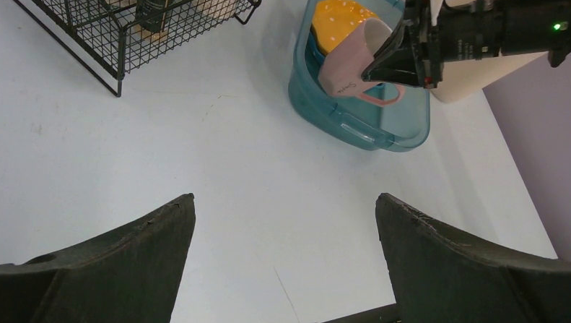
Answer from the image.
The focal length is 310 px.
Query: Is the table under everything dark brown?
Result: No, it's white.
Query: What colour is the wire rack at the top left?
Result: The wire rack is black.
Query: distance camera point <389, 237>
In cm, please. Answer in JSON.
Result: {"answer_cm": 12.8}
Query: Depth ordering question: point <144, 312> in front of the pink mug at pixel <348, 61> relative to the camera? Answer in JSON.
Result: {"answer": true}
Query: How far does point <272, 253> lie from the point of view of this shot in cm? Answer in JSON.
Result: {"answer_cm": 38.2}
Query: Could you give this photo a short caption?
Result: Gripper handling a mug over a tub
Query: For this image, is the tub at pixel <356, 122> less than 20 cm away from the camera? Answer in JSON.
Result: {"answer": false}
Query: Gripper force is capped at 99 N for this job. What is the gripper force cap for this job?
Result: 99 N
